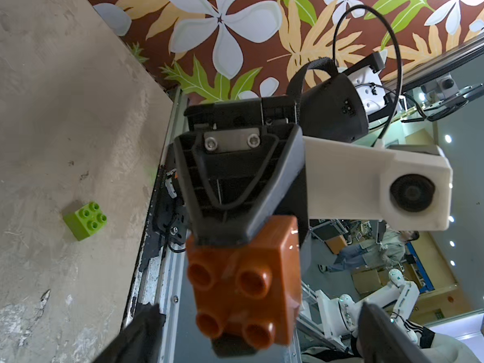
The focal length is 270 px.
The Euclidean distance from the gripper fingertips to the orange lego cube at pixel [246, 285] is 2.3 centimeters.
